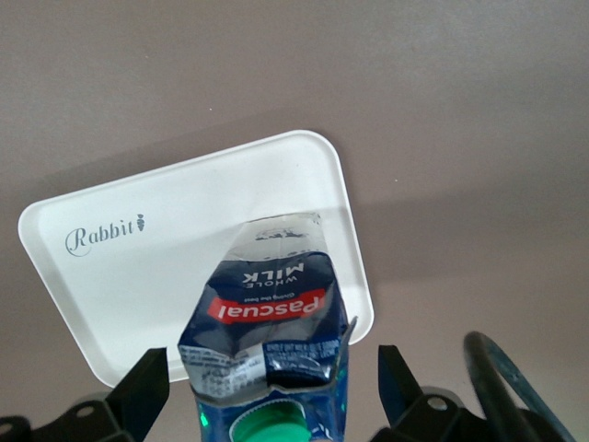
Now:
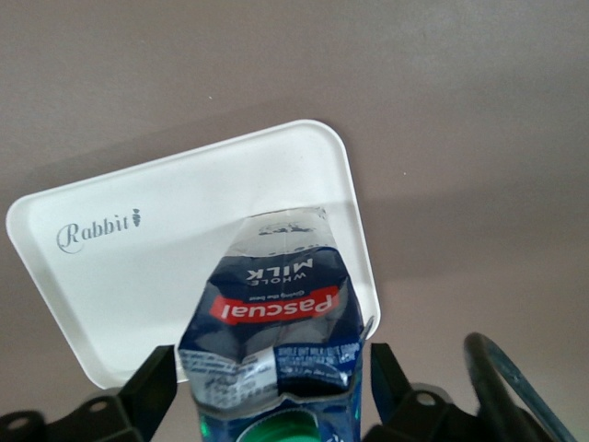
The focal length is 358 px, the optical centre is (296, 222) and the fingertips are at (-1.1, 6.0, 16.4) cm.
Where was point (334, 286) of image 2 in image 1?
[321, 289]
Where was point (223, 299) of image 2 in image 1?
[220, 301]
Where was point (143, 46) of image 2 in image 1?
[146, 61]
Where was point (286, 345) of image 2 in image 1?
[274, 341]
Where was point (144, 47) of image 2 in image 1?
[147, 62]
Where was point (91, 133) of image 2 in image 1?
[98, 142]
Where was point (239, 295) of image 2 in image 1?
[235, 296]
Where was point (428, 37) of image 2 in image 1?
[417, 51]
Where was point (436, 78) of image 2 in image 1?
[425, 90]
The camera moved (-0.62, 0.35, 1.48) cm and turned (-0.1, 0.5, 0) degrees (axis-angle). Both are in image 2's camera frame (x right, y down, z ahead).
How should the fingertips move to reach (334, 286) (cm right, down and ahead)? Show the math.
In image 1: (321, 289)
Lens distortion: small
Corrected for the turn = (321, 289) rotated by (0.1, -0.5, 0) degrees = (318, 288)
Parallax in x = 318 - 334 = -16 px
Pixels from centre = 318 - 296 = 22 px
Depth = (focal length * move right - pixels from centre * move ahead) / parallax = (358 * (-0.62) - 22 * 1.48) / (-16) = (-221.96 - 32.56) / (-16) = -254.52 / (-16) = 15.9 cm
Right of the camera = (x - centre x) * depth / focal length = (334 - 296) * 15.9 / 358 = 1.7 cm
Down from the camera = (y - centre y) * depth / focal length = (286 - 222) * 15.9 / 358 = 2.8 cm
From the fingertips = (right, down, depth) - fingertips = (1.7, 2.8, 15.9) - (-1.1, 6.0, 16.4) = (2.8, -3.2, -0.5) cm
Between the fingers? no
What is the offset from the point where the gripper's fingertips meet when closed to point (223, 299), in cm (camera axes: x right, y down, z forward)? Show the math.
In image 1: (220, 301)
Lens distortion: small
Corrected for the turn = (220, 301) rotated by (0.1, -0.5, 0) degrees = (217, 300)
Parallax in x = 217 - 223 = -6 px, too small to triangulate
Depth: about 15.9 cm
Right of the camera = (x - centre x) * depth / focal length = (223 - 296) * 15.9 / 358 = -3.2 cm
Down from the camera = (y - centre y) * depth / focal length = (299 - 222) * 15.9 / 358 = 3.4 cm
From the fingertips = (right, down, depth) - fingertips = (-3.2, 3.4, 15.9) - (-1.1, 6.0, 16.4) = (-2.1, -2.6, -0.5) cm
Between the fingers? no
